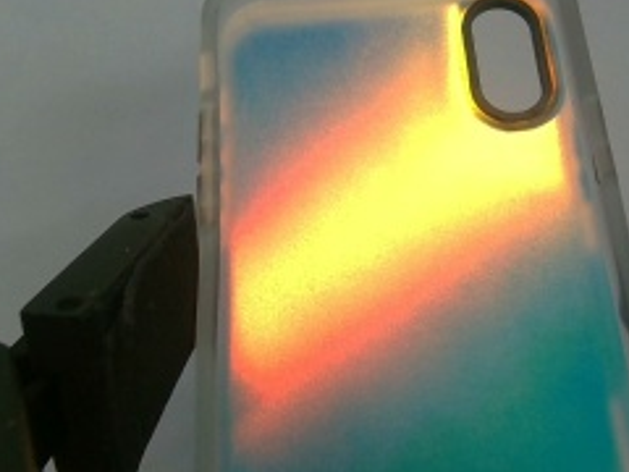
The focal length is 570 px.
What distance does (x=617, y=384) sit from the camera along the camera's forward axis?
7.7 centimetres

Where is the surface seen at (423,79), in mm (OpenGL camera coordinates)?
(19, 27, -95)

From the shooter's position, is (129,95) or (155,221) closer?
(155,221)

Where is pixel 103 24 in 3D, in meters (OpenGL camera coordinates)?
(-0.070, 0.071, -0.194)

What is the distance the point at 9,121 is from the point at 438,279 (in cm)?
14.5

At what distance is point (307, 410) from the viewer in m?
0.08

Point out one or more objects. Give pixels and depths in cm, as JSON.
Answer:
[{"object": "phone case", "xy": [389, 342], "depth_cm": 8.3}]

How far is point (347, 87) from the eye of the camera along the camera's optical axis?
9.6cm

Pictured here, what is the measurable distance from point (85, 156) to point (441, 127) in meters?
0.12

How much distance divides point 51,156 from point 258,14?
9.6 centimetres

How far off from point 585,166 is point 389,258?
35mm

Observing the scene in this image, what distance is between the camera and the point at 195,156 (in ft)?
0.58

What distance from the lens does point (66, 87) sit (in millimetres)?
181

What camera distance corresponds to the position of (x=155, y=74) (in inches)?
7.37

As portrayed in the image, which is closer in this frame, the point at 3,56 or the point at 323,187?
the point at 323,187

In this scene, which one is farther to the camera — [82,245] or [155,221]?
[82,245]

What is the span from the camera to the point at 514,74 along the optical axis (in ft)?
0.31

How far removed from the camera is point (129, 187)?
16.8cm
